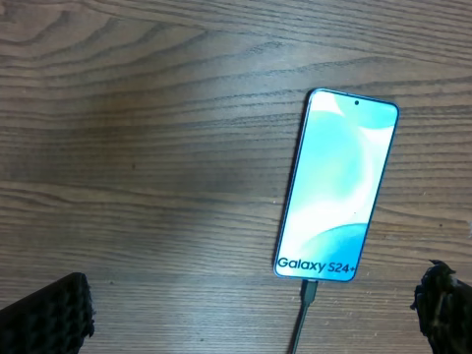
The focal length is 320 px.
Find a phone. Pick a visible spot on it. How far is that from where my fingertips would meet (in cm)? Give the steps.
Where the fingertips would meet: at (243, 290), depth ≈ 9.5 cm
Phone: at (336, 187), depth ≈ 25.9 cm
Forward = object depth − fingertip depth = 25.9 − 9.5 = 16.4 cm
Right of the fingertips ≈ 7.4 cm
Down from the fingertips ≈ -2.6 cm
Total distance = √(forward² + right² + down²) = √(16.4² + 7.4² + (-2.6)²) = 18.2 cm
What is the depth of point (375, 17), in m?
0.239
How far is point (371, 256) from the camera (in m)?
0.290
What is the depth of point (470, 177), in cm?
28.4
